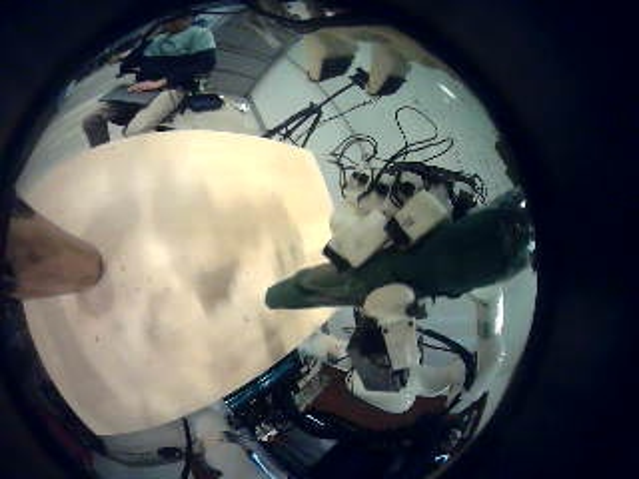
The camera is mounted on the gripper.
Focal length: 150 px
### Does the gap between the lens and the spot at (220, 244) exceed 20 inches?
No

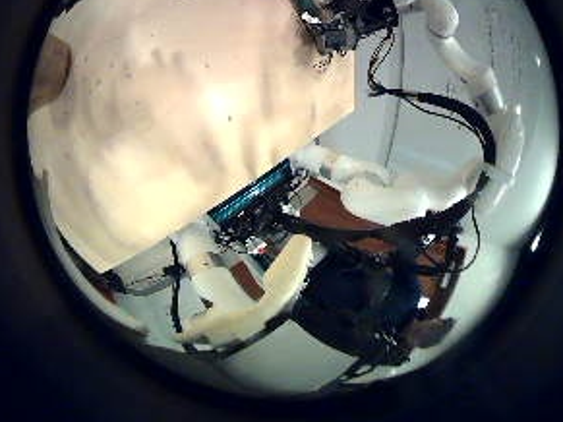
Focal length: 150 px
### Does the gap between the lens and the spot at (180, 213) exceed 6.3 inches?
Yes

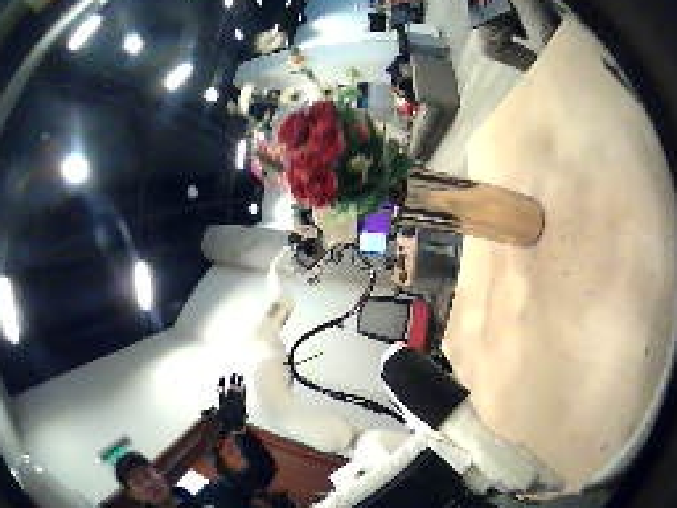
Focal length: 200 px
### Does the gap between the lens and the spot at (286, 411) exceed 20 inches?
No

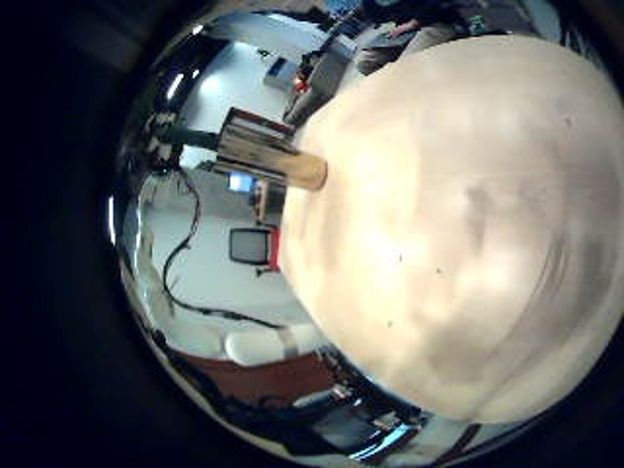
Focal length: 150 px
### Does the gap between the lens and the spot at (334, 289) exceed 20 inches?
No

